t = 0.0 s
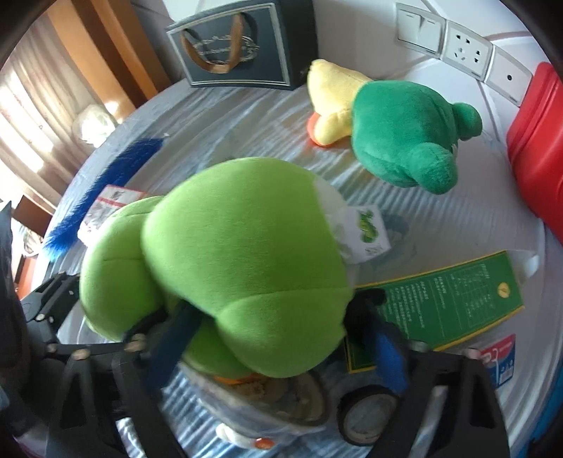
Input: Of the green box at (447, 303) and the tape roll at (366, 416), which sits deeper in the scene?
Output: Between the green box at (447, 303) and the tape roll at (366, 416), the greater distance from the camera belongs to the tape roll.
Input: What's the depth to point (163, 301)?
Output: Along the camera's viewing axis, point (163, 301) is 10.2 centimetres out.
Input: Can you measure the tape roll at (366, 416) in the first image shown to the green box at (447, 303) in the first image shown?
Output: The segment joining the tape roll at (366, 416) in the first image shown and the green box at (447, 303) in the first image shown has a length of 11.3 centimetres.
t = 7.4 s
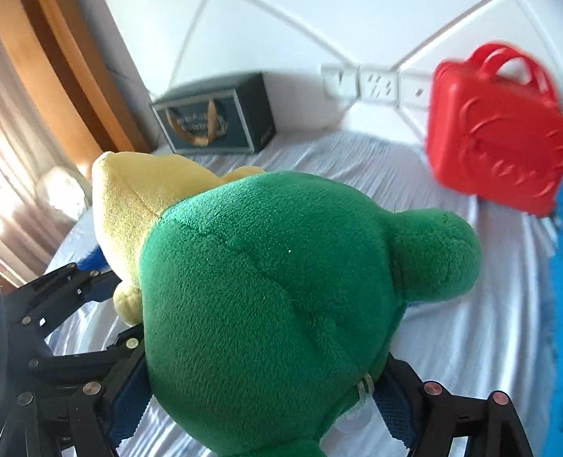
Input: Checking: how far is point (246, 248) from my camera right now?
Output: Point (246, 248) has a depth from the camera of 7.2 centimetres.
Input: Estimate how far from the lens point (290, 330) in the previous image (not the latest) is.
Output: Seen from the camera, point (290, 330) in the previous image (not the latest) lies at a depth of 8.3 centimetres.
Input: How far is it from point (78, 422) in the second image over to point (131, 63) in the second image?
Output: In the real scene, point (78, 422) in the second image and point (131, 63) in the second image are separated by 89.1 centimetres, point to point.
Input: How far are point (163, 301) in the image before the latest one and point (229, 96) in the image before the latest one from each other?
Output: Straight-line distance, point (163, 301) in the image before the latest one to point (229, 96) in the image before the latest one: 36.4 centimetres.
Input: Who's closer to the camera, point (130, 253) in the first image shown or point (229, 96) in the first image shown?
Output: Of point (229, 96) in the first image shown and point (130, 253) in the first image shown, the one nearer the lens is point (130, 253) in the first image shown.
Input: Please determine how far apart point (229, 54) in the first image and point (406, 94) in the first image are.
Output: A string stretched from point (229, 54) in the first image to point (406, 94) in the first image would measure 31.5 centimetres.
